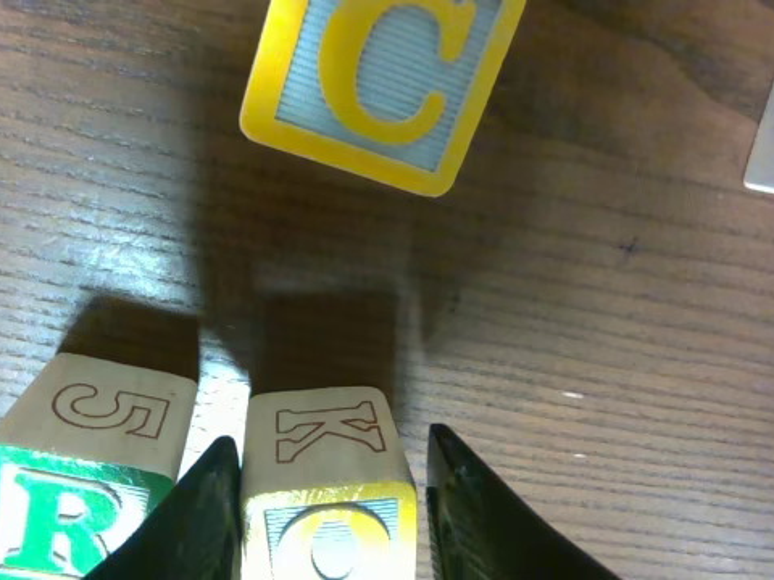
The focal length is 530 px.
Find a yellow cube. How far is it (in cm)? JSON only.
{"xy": [374, 73], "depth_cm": 6.5}
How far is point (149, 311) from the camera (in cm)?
10.5
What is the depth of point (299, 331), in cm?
10.9
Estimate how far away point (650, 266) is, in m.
0.11
